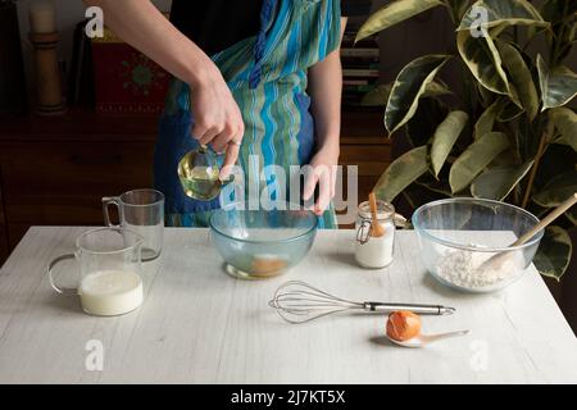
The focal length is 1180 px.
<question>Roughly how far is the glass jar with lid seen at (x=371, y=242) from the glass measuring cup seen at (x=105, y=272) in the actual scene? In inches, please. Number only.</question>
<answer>16.1</answer>
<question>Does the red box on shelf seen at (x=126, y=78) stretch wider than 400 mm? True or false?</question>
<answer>false</answer>
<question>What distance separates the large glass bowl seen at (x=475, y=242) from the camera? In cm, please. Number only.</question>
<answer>192.5</answer>
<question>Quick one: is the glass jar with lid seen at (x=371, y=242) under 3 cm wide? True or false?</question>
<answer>false</answer>
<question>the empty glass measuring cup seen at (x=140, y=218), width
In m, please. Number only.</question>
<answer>0.106</answer>
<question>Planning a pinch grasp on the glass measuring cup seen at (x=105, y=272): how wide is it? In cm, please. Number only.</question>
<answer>13.0</answer>
